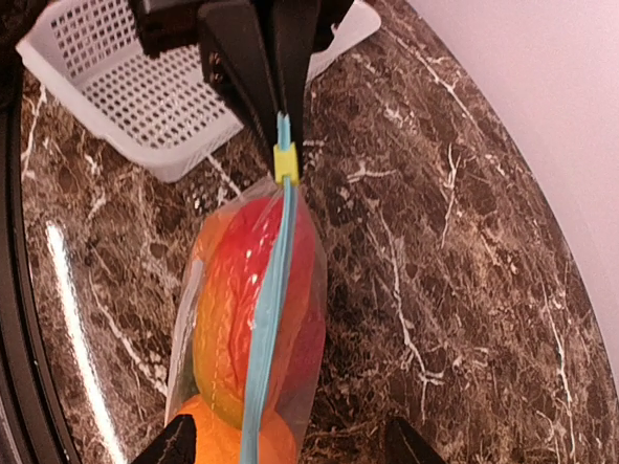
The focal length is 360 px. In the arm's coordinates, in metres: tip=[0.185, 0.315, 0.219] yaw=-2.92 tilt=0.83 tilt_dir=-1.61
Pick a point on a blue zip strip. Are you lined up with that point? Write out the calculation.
Blue zip strip: at (255, 397)
Where the gripper would land if lowered vertically: (225, 396)
Error right in the image ≈ -0.004 m
Error up in the image ≈ 0.009 m
Image right, in the arm's axes = (cos(yaw), sin(yaw)) = (cos(-2.92), sin(-2.92)) = (-0.976, -0.220)
Image up, in the arm's axes = (-sin(yaw), cos(yaw)) = (0.220, -0.976)
Move = error right × image right + error up × image up = -0.004 × (-0.976, -0.220) + 0.009 × (0.220, -0.976) = (0.006, -0.008) m
Goal = tip + move = (0.185, 0.315) + (0.006, -0.008) = (0.191, 0.307) m
Length of the move = √(0.006² + (-0.008)²) = 0.010 m
Lined up (within 0.02 m)? 0.010 < 0.02, so yes
